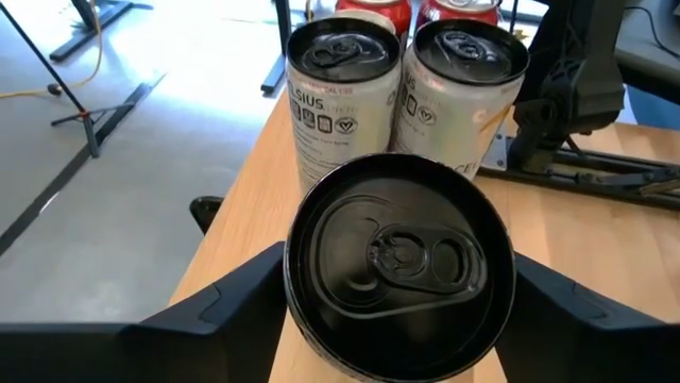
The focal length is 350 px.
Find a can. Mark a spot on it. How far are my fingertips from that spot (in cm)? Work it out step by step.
Where the fingertips would meet: pixel (374, 255), depth ≈ 11.0 cm
Can: pixel (465, 59), depth ≈ 15.8 cm
Forward = object depth - fingertip depth = 15.8 - 11.0 = 4.8 cm
Right of the fingertips ≈ 4.7 cm
Down from the fingertips ≈ -8.2 cm
Total distance = sqrt(forward^2 + right^2 + down^2) = sqrt(4.8^2 + 4.7^2 + (-8.2)^2) = 10.6 cm
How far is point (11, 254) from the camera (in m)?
1.31
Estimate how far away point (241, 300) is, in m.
0.07
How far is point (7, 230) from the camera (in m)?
1.38
